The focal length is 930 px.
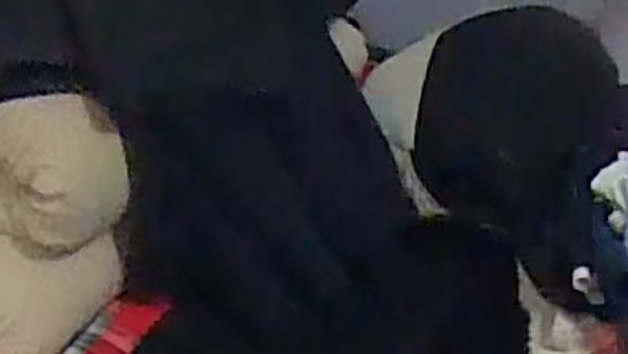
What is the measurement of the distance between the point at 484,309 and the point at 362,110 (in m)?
0.263

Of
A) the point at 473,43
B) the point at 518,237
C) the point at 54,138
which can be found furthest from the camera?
the point at 473,43

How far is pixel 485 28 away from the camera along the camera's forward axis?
46.54 inches

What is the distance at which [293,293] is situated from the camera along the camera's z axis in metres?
1.045

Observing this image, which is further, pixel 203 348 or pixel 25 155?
pixel 203 348

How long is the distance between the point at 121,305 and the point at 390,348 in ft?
0.983

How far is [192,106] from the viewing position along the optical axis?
0.950 meters

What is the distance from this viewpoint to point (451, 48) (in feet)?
3.966

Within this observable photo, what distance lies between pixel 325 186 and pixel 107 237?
233 millimetres

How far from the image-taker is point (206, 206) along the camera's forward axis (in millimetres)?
1010

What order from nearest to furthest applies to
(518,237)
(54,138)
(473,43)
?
(54,138), (518,237), (473,43)

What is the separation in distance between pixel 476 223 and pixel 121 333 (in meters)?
0.406

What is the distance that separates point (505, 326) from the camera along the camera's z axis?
1.042 metres

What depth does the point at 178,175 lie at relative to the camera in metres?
0.981

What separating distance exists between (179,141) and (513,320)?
0.417 m

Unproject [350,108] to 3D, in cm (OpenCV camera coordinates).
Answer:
(4.1, -7.5, 101.8)

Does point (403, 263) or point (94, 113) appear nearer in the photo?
point (94, 113)

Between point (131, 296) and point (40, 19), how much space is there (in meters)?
0.319

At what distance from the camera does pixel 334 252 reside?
103.5 centimetres

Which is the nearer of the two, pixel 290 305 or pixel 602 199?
pixel 602 199

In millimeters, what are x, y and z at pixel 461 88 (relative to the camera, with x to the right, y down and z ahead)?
(202, -121, 1253)

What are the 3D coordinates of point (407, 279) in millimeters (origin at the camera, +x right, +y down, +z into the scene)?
(106, 115, 1042)

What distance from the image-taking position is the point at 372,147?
1.022m
